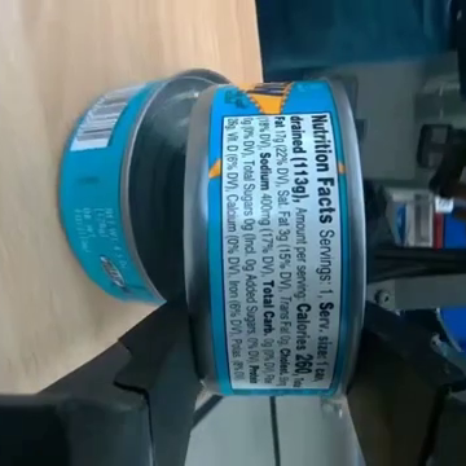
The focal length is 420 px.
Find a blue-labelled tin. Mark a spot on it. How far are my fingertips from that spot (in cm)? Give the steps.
Where the fingertips would meet: at (271, 310), depth ≈ 11.0 cm
Blue-labelled tin: at (123, 159), depth ≈ 12.2 cm
Forward = object depth − fingertip depth = 12.2 − 11.0 = 1.2 cm
Right of the fingertips ≈ -4.2 cm
Down from the fingertips ≈ -4.2 cm
Distance = √(forward² + right² + down²) = √(1.2² + (-4.2)² + (-4.2)²) = 6.1 cm
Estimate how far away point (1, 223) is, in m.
0.122
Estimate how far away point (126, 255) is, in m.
0.128
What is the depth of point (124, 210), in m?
0.122
